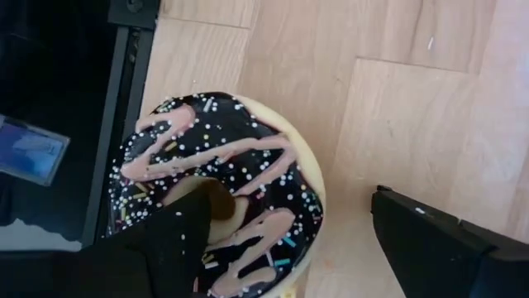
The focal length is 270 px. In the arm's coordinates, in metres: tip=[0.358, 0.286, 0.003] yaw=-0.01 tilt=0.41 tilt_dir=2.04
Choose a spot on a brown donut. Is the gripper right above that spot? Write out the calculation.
Brown donut: pixel (247, 179)
Where the gripper would land: (291, 194)
Offset right in the image ≈ -0.013 m
Offset up in the image ≈ 0.008 m
Image right, in the arm's axes = (cos(yaw), sin(yaw)) = (cos(-0.01), sin(-0.01)) = (1.000, -0.010)
Image up, in the arm's axes = (-sin(yaw), cos(yaw)) = (0.010, 1.000)
Move = offset right × image right + offset up × image up = -0.013 × (1.000, -0.010) + 0.008 × (0.010, 1.000) = (-0.013, 0.008) m
Target = tip + move = (0.358, 0.286) + (-0.013, 0.008) = (0.345, 0.294) m
Length of the move = √((-0.013)² + 0.008²) = 0.015 m
Lined up (within 0.02 m)? 0.015 < 0.02, so yes
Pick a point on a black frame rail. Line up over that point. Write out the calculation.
Black frame rail: pixel (111, 141)
Where the gripper would land: (291, 194)
Offset right in the image ≈ -0.089 m
Offset up in the image ≈ 0.022 m
Image right, in the arm's axes = (cos(yaw), sin(yaw)) = (cos(-0.01), sin(-0.01)) = (1.000, -0.010)
Image up, in the arm's axes = (-sin(yaw), cos(yaw)) = (0.010, 1.000)
Move = offset right × image right + offset up × image up = -0.089 × (1.000, -0.010) + 0.022 × (0.010, 1.000) = (-0.089, 0.023) m
Target = tip + move = (0.358, 0.286) + (-0.089, 0.023) = (0.269, 0.309) m
Length of the move = √((-0.089)² + 0.023²) = 0.092 m
Lined up to begin with (within 0.02 m)? 0.092 ≥ 0.02, so no
